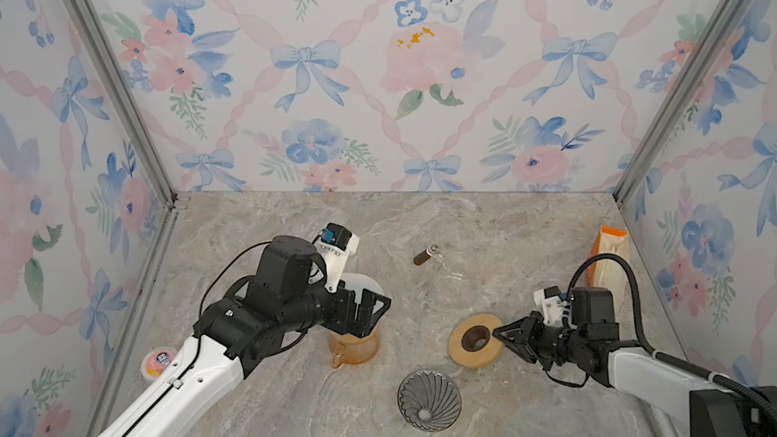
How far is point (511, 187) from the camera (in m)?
1.26
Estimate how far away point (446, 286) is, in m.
1.06
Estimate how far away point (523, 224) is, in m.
1.18
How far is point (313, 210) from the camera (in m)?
1.20
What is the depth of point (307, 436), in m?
0.85
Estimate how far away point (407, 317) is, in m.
1.01
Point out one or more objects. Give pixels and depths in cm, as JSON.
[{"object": "grey ribbed glass dripper", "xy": [429, 399], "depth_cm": 85.8}, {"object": "clear glass carafe wooden handle", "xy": [424, 254], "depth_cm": 101.1}]
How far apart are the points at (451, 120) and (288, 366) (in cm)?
65.5
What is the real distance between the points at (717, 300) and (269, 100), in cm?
101.4
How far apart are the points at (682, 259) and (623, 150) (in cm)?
29.8
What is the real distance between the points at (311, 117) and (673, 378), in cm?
86.0
